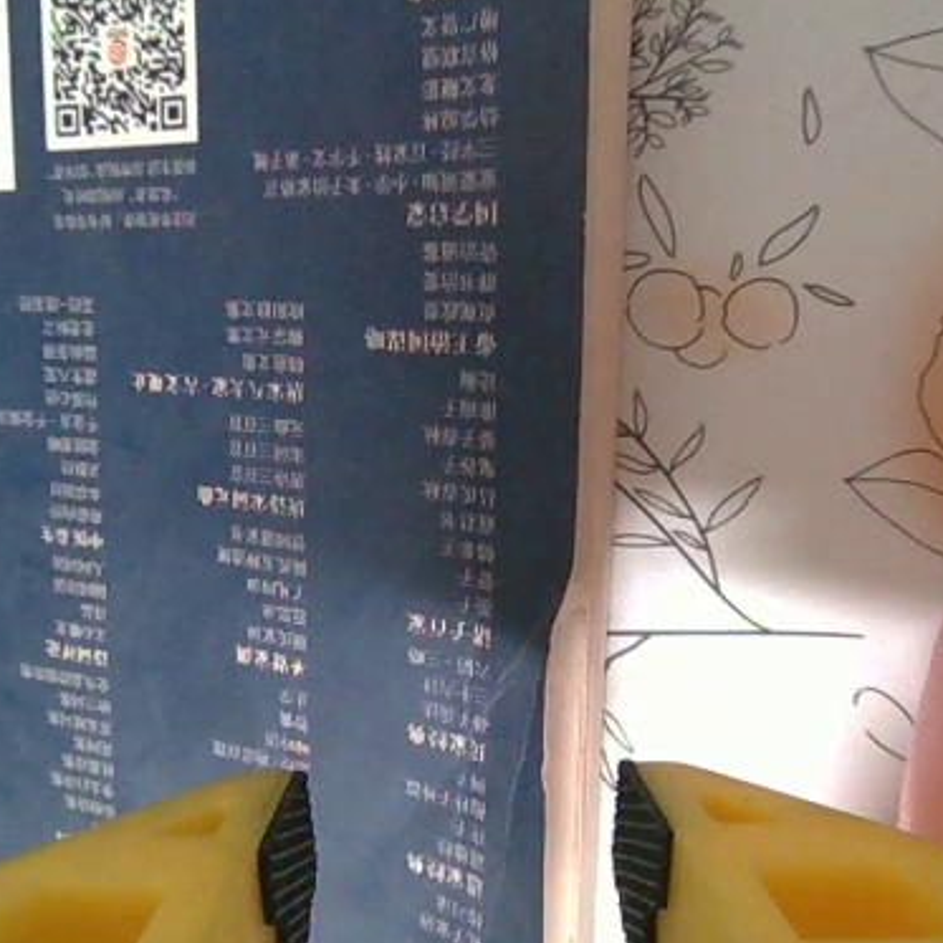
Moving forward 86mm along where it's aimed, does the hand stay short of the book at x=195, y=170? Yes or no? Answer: no
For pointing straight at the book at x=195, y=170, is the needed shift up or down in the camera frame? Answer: It has to go up to point at the book at x=195, y=170.
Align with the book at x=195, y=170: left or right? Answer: Left!
